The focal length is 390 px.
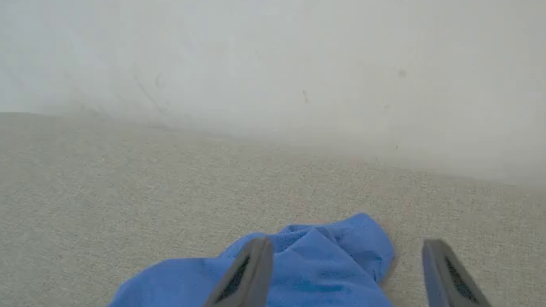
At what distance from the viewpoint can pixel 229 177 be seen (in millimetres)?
410

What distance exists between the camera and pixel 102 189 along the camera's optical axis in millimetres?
426

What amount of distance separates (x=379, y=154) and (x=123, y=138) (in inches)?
12.39

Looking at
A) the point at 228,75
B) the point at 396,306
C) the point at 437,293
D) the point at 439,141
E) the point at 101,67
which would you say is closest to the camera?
the point at 437,293

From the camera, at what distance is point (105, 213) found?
15.57 inches

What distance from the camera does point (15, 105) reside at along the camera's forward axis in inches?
32.88

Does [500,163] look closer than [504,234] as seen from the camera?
No

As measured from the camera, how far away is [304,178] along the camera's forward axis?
0.389 meters

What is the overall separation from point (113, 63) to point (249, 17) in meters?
0.255

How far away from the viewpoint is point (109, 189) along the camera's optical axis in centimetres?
42.4

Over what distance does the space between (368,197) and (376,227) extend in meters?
0.057

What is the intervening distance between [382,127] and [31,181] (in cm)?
39.5

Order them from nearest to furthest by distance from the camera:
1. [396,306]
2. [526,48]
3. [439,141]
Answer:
[396,306] → [526,48] → [439,141]

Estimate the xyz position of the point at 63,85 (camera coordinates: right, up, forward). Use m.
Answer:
(-0.335, 0.106, 0.723)

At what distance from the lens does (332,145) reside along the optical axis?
552 mm

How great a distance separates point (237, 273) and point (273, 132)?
0.495 metres

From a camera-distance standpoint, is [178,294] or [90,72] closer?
[178,294]

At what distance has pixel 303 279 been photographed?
0.263m

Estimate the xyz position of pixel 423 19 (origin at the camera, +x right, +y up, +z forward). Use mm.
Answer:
(147, 132, 383)

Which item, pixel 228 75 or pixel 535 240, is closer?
pixel 535 240

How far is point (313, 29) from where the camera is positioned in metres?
0.447

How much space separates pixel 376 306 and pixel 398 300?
0.116 feet

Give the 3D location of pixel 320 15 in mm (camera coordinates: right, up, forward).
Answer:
(51, 145, 433)
